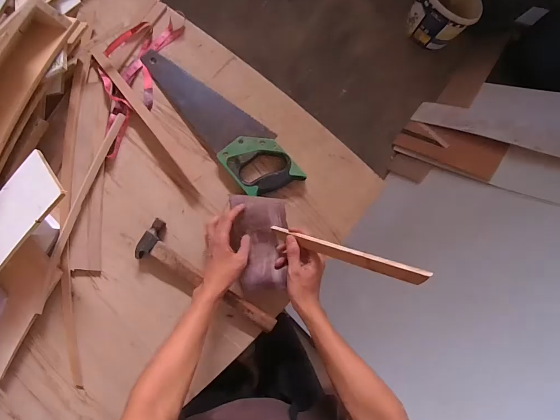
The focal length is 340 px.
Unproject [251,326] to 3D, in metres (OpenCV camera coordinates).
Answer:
(-0.054, 0.232, 0.648)

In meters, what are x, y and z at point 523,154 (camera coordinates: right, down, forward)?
(0.929, -0.192, 1.030)

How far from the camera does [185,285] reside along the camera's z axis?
0.64 m

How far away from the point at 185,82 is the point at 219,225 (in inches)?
12.71

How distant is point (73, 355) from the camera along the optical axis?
0.60m

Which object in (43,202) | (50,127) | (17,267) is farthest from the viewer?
(50,127)

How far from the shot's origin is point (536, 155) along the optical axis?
98.1 centimetres

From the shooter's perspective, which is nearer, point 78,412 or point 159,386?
point 159,386

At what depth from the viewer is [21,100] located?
1.631 feet

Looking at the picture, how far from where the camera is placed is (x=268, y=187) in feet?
2.15

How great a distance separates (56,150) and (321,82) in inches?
50.44

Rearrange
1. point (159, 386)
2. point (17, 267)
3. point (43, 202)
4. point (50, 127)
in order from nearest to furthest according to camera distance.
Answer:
point (159, 386), point (43, 202), point (17, 267), point (50, 127)

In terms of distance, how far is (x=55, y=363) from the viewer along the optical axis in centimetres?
59.1

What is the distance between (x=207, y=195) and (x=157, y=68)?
1.020 feet

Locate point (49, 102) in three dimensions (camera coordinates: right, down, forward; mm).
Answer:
(-528, -241, 618)

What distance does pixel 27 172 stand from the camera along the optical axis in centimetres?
50.3

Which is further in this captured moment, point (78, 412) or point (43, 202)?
point (78, 412)

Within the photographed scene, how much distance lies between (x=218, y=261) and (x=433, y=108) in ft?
4.35

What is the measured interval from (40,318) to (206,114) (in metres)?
0.59

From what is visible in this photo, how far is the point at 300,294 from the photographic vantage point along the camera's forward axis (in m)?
0.56

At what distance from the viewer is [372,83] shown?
1.55 metres

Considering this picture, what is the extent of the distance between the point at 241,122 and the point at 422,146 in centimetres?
101.4
